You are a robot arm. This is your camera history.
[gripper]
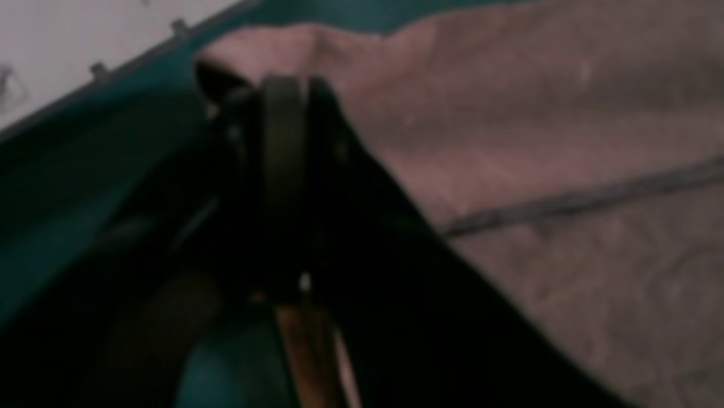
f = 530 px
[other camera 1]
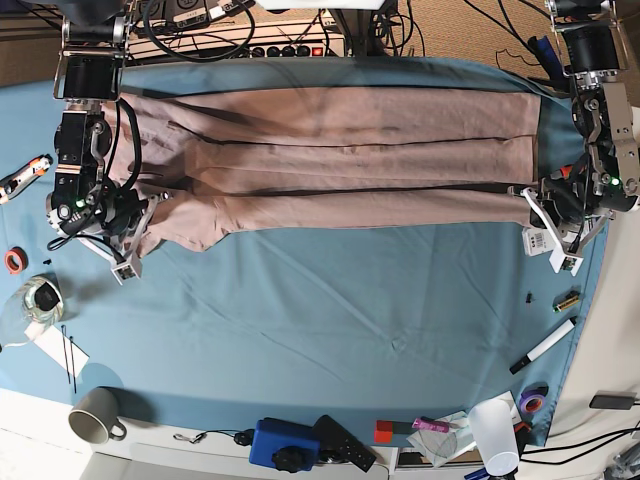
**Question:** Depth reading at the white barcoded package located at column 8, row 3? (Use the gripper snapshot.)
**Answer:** approximately 4.2 inches

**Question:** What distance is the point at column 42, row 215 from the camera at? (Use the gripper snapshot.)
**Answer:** approximately 5.6 inches

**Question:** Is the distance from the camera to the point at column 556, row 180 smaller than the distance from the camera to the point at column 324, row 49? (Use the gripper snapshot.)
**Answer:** no

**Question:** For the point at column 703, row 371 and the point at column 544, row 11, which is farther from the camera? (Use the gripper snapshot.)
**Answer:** the point at column 703, row 371

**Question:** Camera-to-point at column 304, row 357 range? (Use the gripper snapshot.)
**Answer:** approximately 6.5 inches

